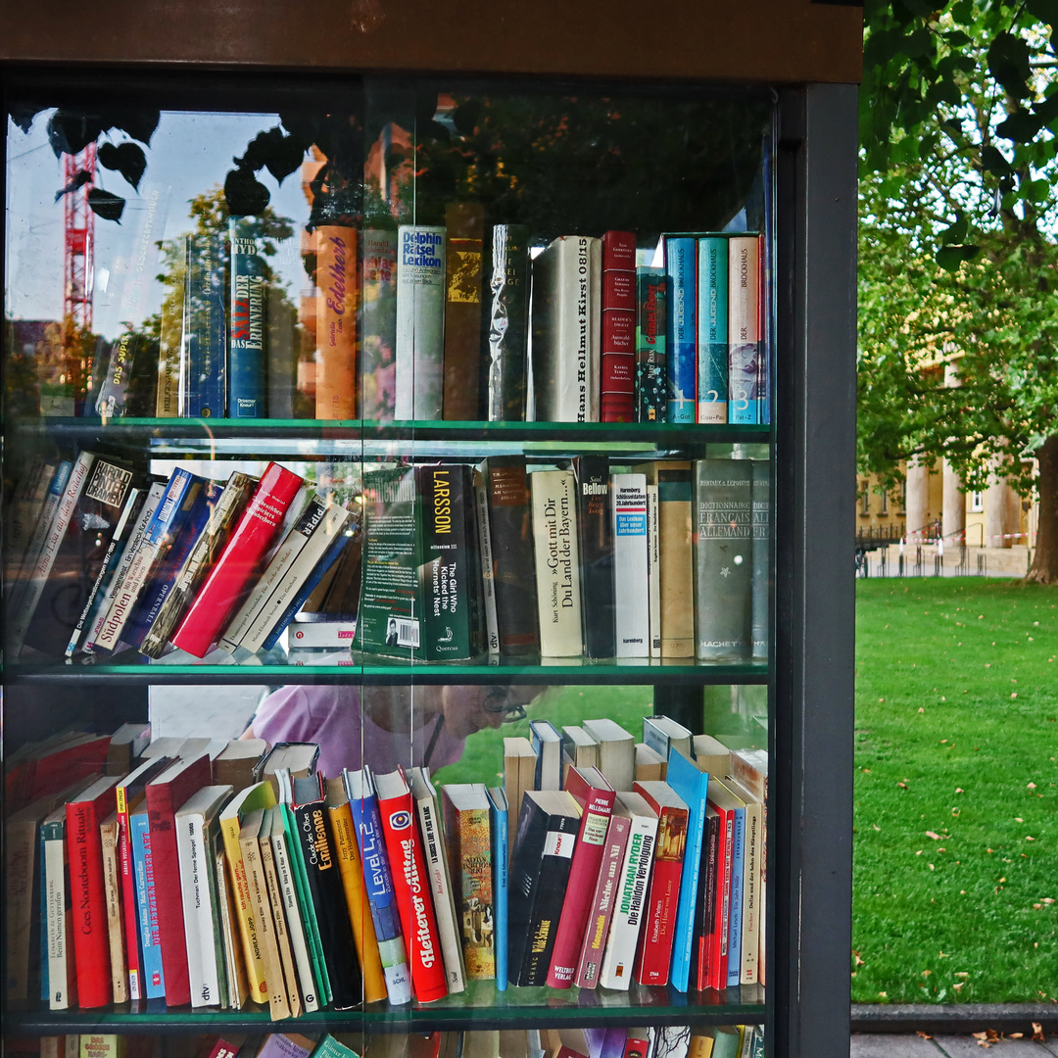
Q1. How long is the black book at [327, 889] at its longest point in meters? Tell me briefly.
A1. About 0.210 meters, I think.

Q2. Along its longest axis, how long is the red book at [168, 868] in meters? Tell me briefly.
A2. Approximately 0.218 meters.

Q3. From end to end, how long is the yellow book at [355, 889] in meters? Tell me briefly.
A3. I'd put the yellow book at [355, 889] at 0.202 meters.

